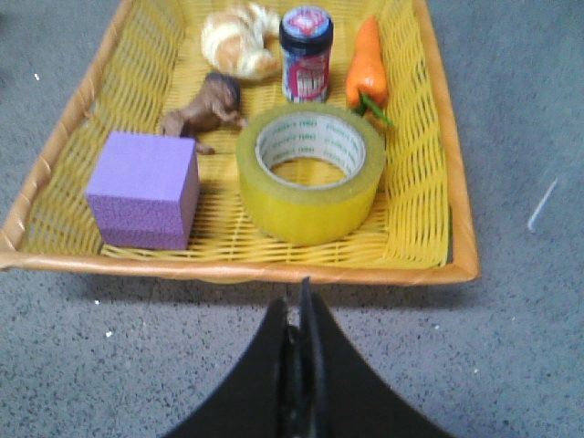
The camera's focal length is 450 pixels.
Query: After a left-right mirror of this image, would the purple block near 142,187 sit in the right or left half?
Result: right
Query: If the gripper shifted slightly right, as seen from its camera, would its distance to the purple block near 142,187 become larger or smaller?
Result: larger
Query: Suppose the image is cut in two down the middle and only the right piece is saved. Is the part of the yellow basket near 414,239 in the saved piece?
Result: yes
